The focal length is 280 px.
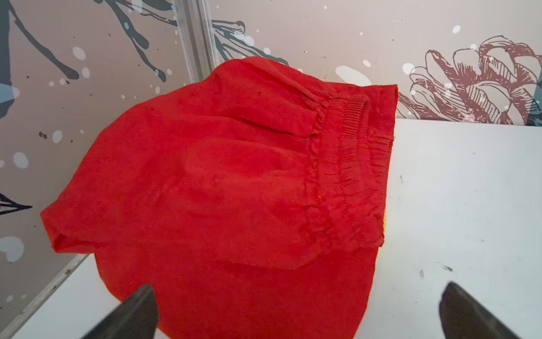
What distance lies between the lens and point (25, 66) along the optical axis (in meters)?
0.281

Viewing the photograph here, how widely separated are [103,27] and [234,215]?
30.0 centimetres

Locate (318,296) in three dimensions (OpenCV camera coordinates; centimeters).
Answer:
(3.2, 7.6, 19.4)

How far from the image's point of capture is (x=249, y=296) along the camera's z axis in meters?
0.197

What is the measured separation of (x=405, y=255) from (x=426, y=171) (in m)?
0.126

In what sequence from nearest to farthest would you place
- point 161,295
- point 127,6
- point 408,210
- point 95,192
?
point 161,295, point 95,192, point 408,210, point 127,6

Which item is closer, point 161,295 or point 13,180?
point 161,295

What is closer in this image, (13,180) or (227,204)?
(227,204)

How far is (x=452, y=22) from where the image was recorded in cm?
38.1

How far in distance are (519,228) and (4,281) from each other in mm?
484

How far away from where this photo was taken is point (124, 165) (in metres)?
0.264

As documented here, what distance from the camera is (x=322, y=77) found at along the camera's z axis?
484 mm

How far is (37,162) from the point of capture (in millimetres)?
306

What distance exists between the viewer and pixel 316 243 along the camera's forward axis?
0.191m

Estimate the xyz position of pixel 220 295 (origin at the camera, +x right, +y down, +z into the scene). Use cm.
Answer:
(-3.2, 7.6, 20.1)

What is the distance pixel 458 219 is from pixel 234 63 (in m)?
0.299

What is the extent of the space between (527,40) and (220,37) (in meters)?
0.488

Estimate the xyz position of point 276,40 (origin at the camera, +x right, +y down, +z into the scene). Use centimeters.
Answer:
(1.0, -21.2, 47.2)

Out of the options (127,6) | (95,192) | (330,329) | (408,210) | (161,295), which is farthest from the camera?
(127,6)

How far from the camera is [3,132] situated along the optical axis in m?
0.275

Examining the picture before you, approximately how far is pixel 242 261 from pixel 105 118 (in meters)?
0.282

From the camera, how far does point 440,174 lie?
1.064ft

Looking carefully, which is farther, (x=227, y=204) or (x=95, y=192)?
(x=95, y=192)
